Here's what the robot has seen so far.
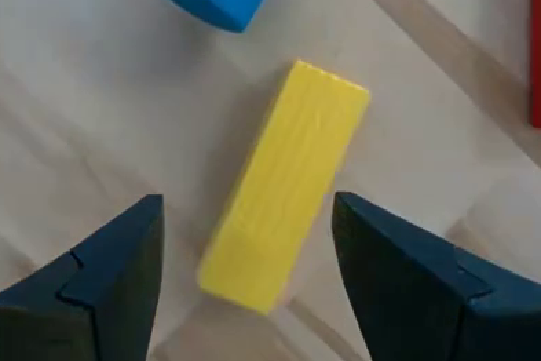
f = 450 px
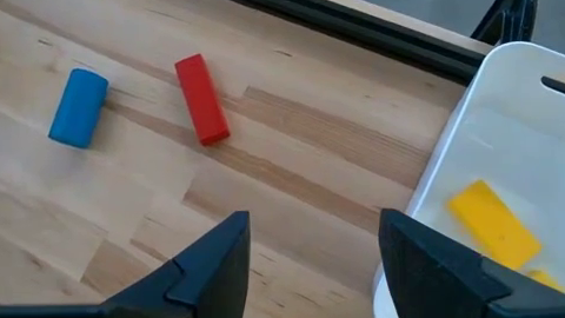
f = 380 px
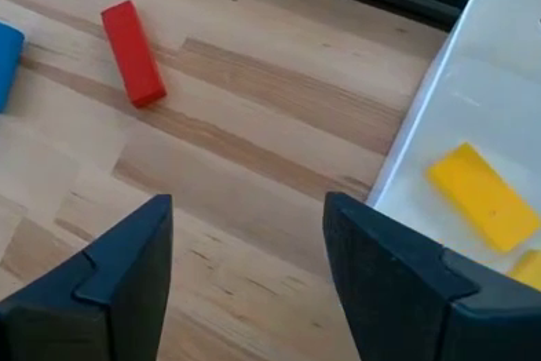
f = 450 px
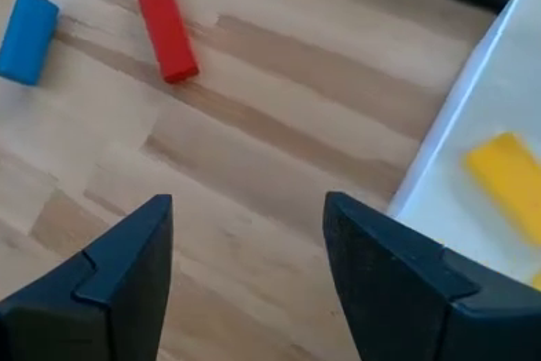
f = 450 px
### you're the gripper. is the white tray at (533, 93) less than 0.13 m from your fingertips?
No

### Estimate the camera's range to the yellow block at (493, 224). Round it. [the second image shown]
The yellow block at (493, 224) sits about 0.27 m away.

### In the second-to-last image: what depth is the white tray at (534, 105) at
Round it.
Around 0.29 m.

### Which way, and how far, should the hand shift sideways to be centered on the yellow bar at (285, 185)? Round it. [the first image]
0.01 m right to line up with the yellow bar at (285, 185).

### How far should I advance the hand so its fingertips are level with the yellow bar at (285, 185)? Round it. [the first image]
The yellow bar at (285, 185): 0.02 m.

